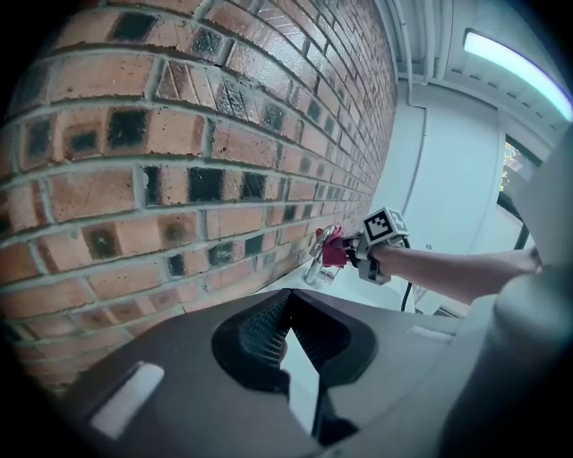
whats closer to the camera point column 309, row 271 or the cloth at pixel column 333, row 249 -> the cloth at pixel column 333, row 249
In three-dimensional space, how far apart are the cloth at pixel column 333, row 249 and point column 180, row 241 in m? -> 0.355m
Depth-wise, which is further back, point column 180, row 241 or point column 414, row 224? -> point column 414, row 224
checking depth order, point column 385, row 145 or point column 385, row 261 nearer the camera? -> point column 385, row 261
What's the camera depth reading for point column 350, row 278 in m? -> 0.595m
